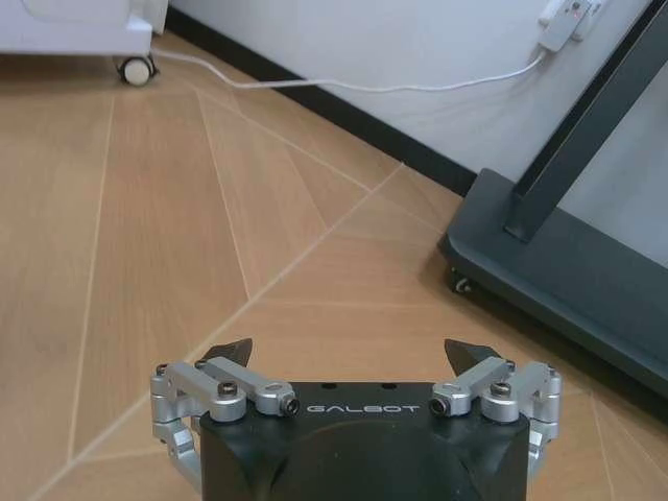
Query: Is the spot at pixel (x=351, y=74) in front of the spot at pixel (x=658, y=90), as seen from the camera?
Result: No
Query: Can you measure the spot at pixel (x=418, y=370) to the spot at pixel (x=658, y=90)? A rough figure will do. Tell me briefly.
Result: 67 cm or so.
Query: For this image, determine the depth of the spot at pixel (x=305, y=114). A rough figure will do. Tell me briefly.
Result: Roughly 91 cm.
